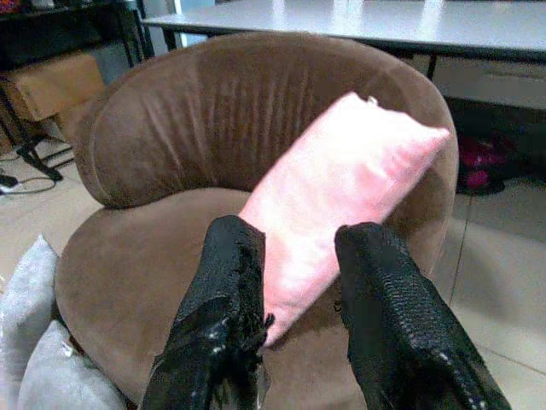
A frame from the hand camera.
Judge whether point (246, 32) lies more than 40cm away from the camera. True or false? True
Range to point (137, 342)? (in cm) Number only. 56.0
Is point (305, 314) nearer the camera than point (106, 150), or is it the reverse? point (305, 314)
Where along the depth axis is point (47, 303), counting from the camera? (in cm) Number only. 70.3
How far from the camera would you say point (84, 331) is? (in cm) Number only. 59.3
